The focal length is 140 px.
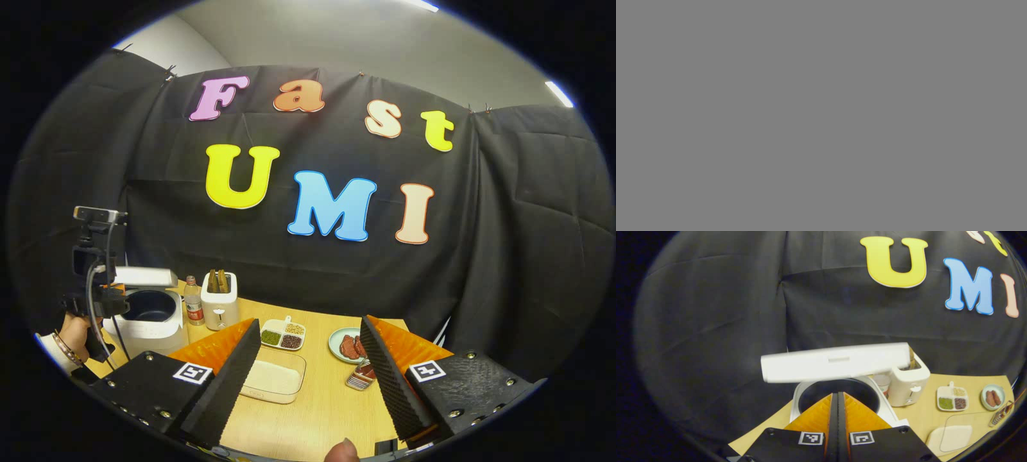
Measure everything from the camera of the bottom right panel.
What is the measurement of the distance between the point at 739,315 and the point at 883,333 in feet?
2.666

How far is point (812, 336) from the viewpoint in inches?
36.96

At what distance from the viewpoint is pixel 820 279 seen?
0.745 meters

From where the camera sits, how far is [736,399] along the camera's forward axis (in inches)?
26.71

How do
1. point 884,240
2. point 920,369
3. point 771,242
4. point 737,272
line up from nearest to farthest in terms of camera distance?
point 920,369 → point 884,240 → point 737,272 → point 771,242

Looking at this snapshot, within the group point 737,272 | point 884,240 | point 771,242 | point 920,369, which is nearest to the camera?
point 920,369

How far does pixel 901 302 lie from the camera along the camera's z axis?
58.1 cm

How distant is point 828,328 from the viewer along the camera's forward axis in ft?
2.791

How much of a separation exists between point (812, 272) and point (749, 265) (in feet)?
1.334

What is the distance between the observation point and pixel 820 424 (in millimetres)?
92

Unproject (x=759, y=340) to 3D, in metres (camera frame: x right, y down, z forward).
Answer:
(-0.386, -0.037, 0.790)

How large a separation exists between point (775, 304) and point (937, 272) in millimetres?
997

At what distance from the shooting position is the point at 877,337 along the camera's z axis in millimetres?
722

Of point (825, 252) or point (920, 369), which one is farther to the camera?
point (825, 252)

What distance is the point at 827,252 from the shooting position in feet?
2.122

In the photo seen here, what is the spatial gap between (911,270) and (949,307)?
0.992ft

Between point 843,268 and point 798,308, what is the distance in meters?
0.426

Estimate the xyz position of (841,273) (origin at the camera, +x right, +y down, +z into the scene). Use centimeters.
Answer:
(10.4, -46.7, 66.8)

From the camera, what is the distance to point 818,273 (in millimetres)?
732

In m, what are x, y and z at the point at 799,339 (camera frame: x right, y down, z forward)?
(-0.165, -0.056, 1.007)

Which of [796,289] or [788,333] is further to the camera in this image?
[788,333]

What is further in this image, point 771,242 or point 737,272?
point 771,242

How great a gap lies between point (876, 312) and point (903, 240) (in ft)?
1.707
